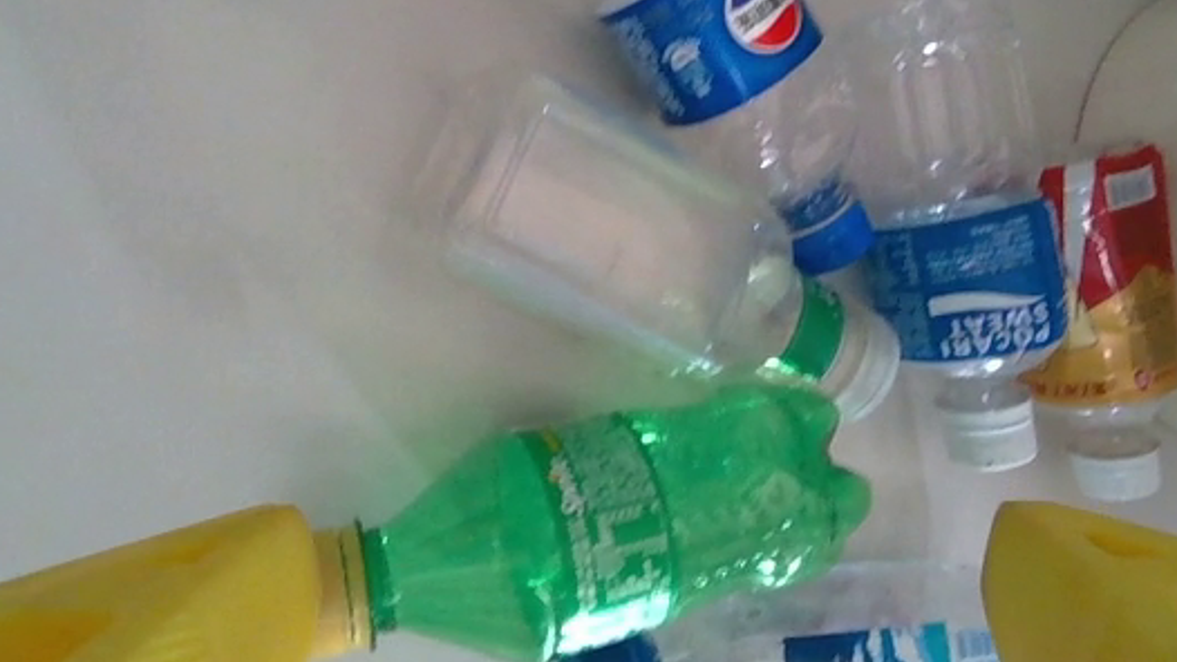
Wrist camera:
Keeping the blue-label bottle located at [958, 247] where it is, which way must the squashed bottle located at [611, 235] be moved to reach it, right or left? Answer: Right.
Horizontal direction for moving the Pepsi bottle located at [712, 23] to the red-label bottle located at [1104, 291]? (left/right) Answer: Right.
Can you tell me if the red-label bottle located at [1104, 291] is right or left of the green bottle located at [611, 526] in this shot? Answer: Right.
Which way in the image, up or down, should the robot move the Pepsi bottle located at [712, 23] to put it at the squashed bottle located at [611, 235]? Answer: Down.
